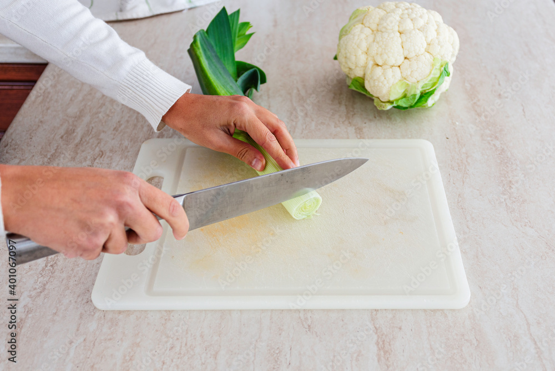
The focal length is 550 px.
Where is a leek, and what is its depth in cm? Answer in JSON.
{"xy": [237, 82], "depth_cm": 64.9}
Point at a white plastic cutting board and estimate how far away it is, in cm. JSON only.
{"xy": [303, 255], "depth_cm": 51.0}
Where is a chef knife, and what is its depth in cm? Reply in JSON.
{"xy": [228, 199], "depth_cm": 49.2}
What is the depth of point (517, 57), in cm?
73.5
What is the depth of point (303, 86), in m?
0.711
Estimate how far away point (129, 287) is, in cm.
49.5
